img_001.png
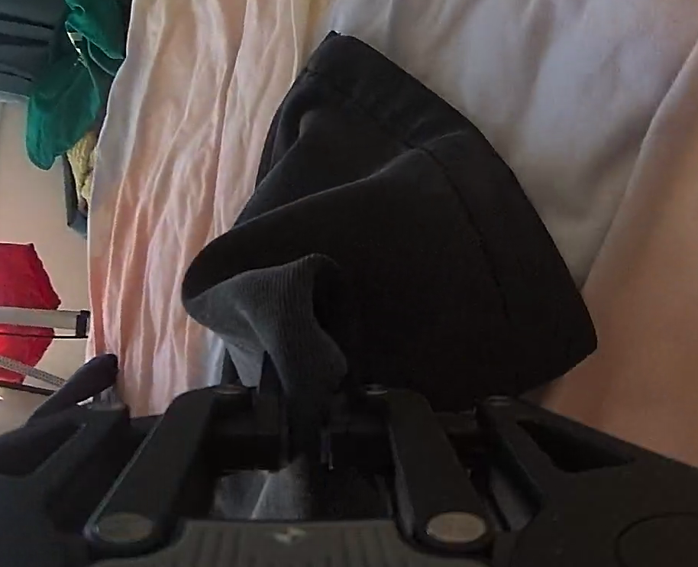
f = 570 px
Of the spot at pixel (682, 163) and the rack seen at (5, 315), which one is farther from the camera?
the rack seen at (5, 315)
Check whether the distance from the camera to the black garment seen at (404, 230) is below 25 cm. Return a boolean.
true
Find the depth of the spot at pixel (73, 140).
around 134.3 cm
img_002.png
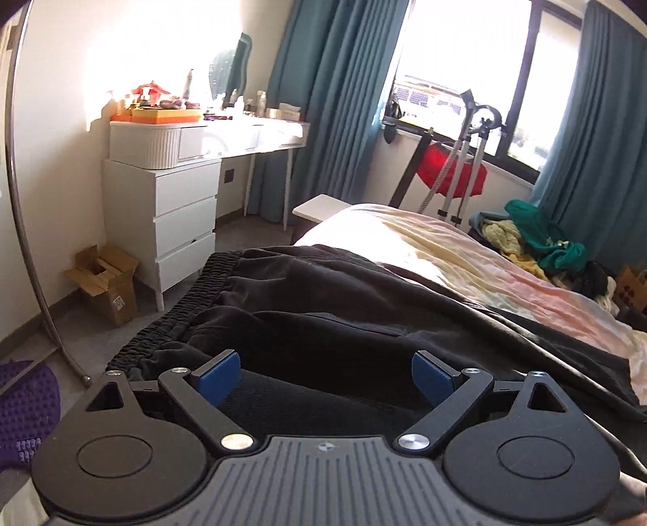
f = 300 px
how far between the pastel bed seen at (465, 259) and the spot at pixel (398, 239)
around 17.2 cm
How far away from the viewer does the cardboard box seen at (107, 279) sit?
around 96.3 cm
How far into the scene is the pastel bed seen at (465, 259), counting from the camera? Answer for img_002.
around 65.6 cm
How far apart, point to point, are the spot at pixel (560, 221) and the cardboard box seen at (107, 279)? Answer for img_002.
around 239.1 cm
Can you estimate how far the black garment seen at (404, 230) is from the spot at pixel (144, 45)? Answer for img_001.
around 51.4 cm
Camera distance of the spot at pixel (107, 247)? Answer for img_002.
around 109.2 cm
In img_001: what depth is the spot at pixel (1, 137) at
around 148.1 cm
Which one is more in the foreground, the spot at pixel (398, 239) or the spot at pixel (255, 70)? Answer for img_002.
the spot at pixel (398, 239)
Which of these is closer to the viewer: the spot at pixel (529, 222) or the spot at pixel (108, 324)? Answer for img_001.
the spot at pixel (529, 222)
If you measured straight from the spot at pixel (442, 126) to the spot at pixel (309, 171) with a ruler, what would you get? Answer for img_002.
around 96.0 cm
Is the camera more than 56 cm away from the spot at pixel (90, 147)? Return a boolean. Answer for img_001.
true
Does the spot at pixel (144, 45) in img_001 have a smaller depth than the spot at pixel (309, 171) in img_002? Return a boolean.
true
